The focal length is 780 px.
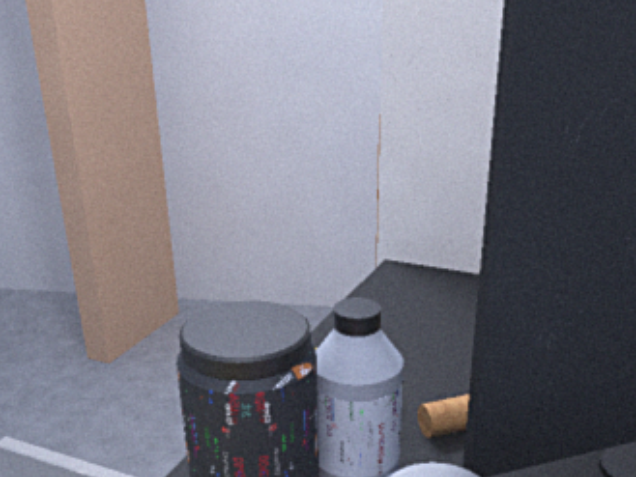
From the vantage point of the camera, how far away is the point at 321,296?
2851mm

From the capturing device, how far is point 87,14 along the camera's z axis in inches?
87.72

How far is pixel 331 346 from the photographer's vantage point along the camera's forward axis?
0.489 metres

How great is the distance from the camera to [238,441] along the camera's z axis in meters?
0.437
